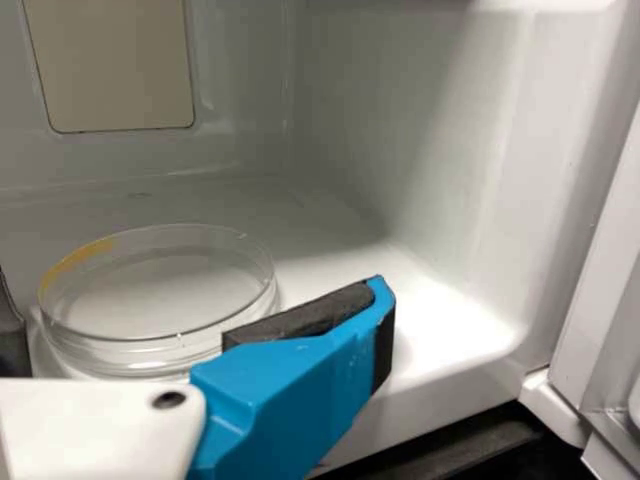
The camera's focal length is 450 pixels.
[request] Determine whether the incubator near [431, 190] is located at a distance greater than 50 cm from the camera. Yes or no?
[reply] no
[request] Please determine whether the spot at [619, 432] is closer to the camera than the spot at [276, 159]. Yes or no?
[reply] yes
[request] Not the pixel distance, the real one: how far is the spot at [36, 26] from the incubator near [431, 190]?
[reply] ~29.2 cm
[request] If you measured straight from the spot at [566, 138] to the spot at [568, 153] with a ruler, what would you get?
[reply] It comes to 0.5 cm.
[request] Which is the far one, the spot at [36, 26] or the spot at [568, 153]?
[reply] The spot at [36, 26] lies farther out.
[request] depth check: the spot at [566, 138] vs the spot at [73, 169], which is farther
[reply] The spot at [73, 169] is the more distant one.
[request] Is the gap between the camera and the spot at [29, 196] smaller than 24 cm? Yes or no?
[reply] no
